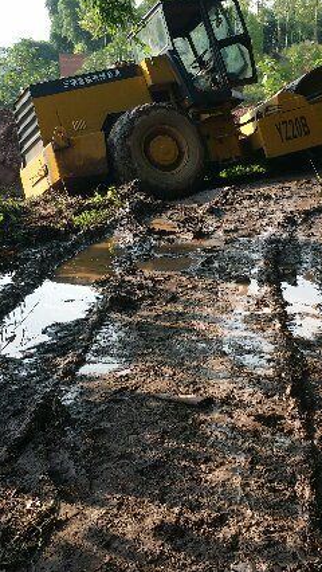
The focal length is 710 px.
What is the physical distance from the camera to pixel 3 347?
178 inches

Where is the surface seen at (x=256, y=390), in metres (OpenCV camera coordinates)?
(0.46, 0.50, 3.46)

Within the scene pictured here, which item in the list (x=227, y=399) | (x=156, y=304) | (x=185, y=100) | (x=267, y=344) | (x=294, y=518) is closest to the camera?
(x=294, y=518)

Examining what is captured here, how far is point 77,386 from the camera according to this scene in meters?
3.72

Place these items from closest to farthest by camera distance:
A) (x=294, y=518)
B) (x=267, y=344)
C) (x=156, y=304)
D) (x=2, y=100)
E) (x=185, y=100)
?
(x=294, y=518)
(x=267, y=344)
(x=156, y=304)
(x=185, y=100)
(x=2, y=100)

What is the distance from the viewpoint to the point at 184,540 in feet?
7.83

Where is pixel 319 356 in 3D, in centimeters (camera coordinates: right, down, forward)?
(86, 38, 383)

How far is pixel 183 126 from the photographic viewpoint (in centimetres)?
939

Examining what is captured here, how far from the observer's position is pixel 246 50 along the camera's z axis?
10245 mm

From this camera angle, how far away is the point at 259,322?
14.5 ft

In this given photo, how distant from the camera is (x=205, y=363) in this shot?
12.7ft

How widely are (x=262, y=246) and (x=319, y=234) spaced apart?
680 millimetres

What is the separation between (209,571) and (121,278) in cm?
366

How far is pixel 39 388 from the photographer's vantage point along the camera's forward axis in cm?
372

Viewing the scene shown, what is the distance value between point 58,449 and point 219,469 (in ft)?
2.36

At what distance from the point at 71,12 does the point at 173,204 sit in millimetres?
43962

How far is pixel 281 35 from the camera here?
2073 inches

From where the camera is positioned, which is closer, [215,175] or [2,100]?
[215,175]

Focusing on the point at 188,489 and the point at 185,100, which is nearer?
the point at 188,489

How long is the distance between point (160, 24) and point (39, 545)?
8.80 meters

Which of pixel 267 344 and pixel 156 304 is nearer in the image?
pixel 267 344

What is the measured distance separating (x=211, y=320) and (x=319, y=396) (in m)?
1.34

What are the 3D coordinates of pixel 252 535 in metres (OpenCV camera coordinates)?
(0.30, 0.81, 2.38)
